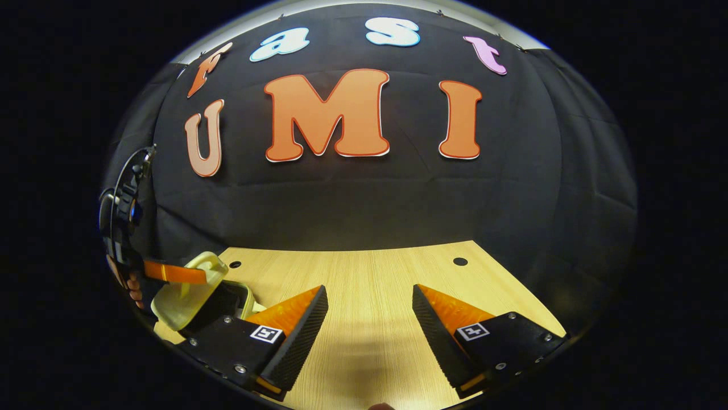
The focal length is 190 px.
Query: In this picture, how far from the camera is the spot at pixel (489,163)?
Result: About 50.5 centimetres.
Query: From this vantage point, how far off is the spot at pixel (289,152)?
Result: About 46.9 centimetres.
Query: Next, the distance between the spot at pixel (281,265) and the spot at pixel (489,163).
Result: About 83.9 centimetres.
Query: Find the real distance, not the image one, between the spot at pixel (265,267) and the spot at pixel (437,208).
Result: About 64.7 centimetres.
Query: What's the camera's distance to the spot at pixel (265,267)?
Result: About 55.0 centimetres.
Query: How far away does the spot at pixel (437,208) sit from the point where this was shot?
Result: About 58.5 centimetres.
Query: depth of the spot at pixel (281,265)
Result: About 57.1 centimetres.
